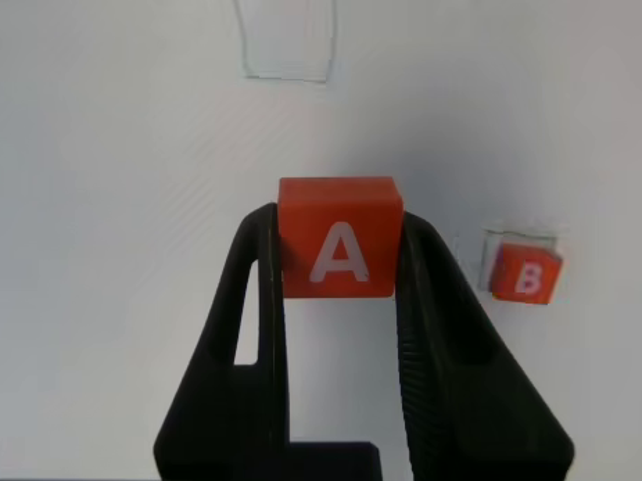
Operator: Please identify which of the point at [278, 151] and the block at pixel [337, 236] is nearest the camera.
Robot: block at pixel [337, 236]
